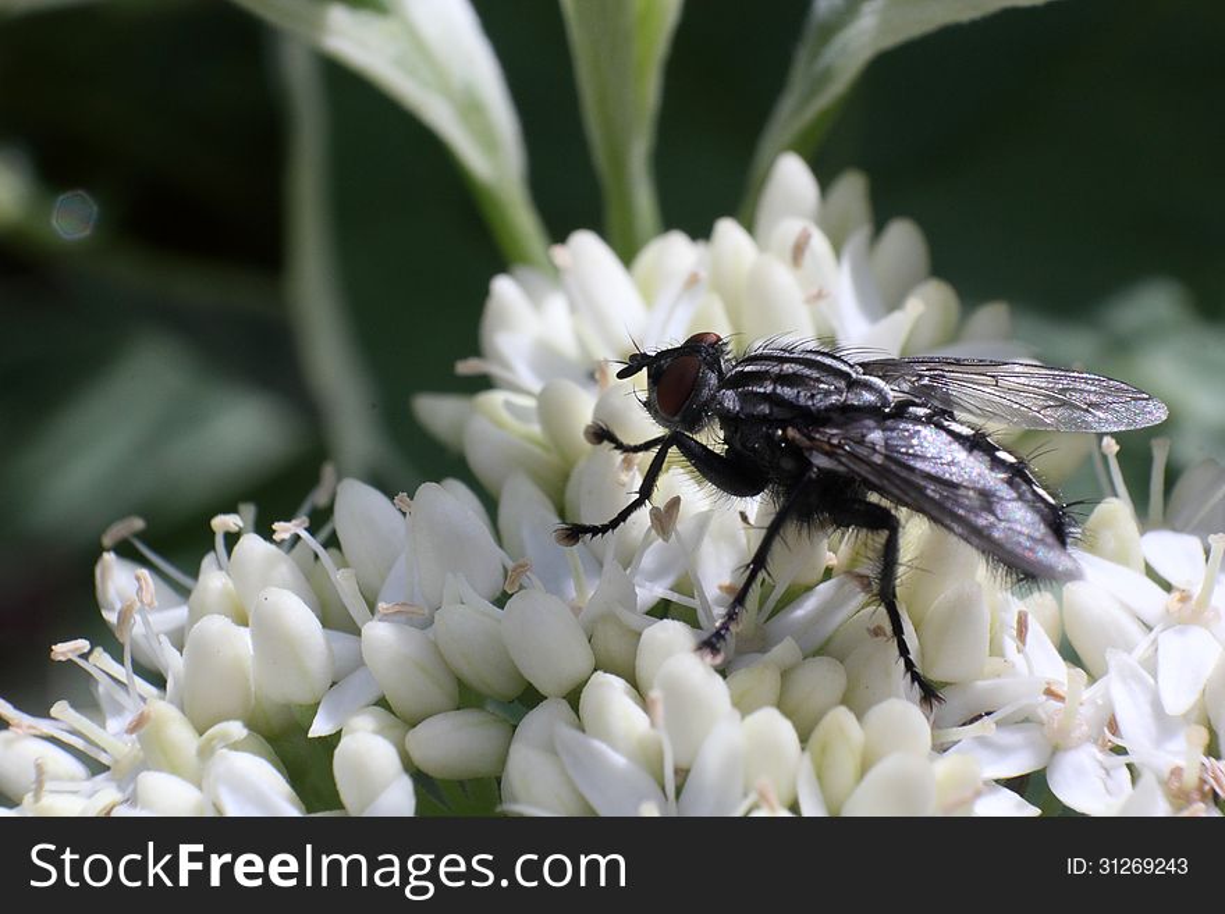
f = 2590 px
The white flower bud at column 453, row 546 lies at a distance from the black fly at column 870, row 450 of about 1 centimeter.
